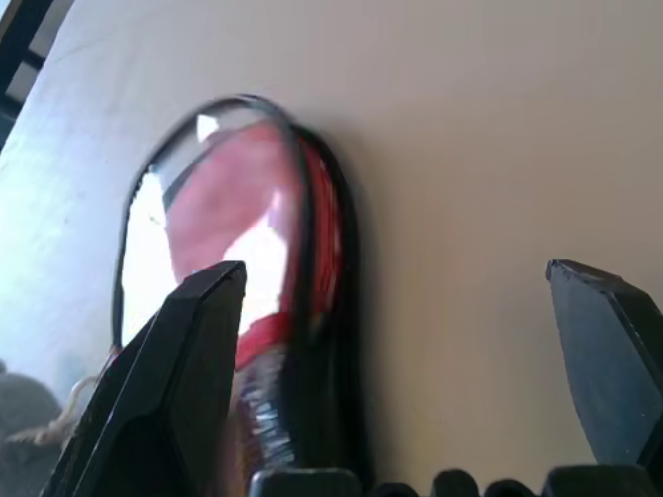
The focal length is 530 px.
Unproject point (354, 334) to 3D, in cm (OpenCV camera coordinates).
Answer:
(0.9, 3.5, 21.3)

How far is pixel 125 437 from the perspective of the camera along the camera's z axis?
0.239 feet

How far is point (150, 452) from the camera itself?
7.8 centimetres

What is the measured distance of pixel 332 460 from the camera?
6.98 inches

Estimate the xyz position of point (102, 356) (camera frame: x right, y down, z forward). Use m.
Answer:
(-0.144, 0.068, 0.335)

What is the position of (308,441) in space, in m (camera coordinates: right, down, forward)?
(-0.008, 0.066, 0.178)

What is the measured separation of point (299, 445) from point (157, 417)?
4.38 inches

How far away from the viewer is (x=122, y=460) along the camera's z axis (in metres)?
0.072

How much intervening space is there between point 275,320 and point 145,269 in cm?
16.7

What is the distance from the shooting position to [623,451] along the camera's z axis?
8.3 cm

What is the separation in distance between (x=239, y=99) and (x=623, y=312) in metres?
0.307

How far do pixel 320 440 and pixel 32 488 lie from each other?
8.37 inches

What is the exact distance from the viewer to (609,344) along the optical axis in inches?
3.58

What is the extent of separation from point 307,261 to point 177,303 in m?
0.124

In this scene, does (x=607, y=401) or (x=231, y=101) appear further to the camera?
(x=231, y=101)

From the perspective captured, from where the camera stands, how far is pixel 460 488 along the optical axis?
0.060 meters

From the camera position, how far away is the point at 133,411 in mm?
75

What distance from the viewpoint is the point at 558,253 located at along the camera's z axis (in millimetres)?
171

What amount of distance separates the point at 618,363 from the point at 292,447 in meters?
0.119
